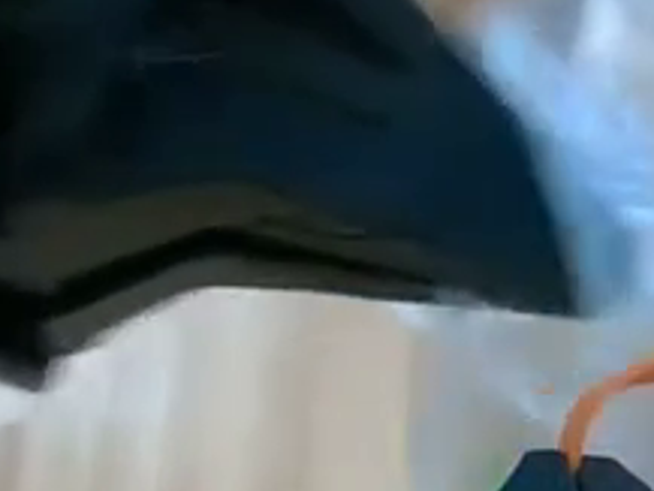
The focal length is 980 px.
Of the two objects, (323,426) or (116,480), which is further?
(116,480)

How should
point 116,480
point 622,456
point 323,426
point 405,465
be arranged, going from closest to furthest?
point 622,456 → point 405,465 → point 323,426 → point 116,480

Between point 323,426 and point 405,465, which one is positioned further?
point 323,426

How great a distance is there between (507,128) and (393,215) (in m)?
0.022

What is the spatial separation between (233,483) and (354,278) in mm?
257

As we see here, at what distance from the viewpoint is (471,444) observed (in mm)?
311

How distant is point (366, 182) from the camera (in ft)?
0.402

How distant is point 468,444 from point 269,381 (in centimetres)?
10.4

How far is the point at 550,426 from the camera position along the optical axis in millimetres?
294

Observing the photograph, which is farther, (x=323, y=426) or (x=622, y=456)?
(x=323, y=426)

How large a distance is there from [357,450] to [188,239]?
0.730 ft

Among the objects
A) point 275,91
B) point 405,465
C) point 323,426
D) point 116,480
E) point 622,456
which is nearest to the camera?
point 275,91

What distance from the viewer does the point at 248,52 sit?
12.4cm

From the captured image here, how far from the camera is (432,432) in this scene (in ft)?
1.065

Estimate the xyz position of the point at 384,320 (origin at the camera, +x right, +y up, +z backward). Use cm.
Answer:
(2.2, -2.8, -36.0)

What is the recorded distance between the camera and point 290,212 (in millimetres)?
124

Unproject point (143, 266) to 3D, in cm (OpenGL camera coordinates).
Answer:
(-2.5, -0.3, -14.1)

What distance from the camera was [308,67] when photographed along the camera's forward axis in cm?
12.6

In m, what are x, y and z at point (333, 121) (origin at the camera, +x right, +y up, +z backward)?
(0.001, 0.015, -0.124)

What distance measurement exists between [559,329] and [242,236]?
0.192m

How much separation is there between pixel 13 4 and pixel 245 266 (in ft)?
0.154

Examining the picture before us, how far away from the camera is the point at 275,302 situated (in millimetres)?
406

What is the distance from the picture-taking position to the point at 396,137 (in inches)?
4.96
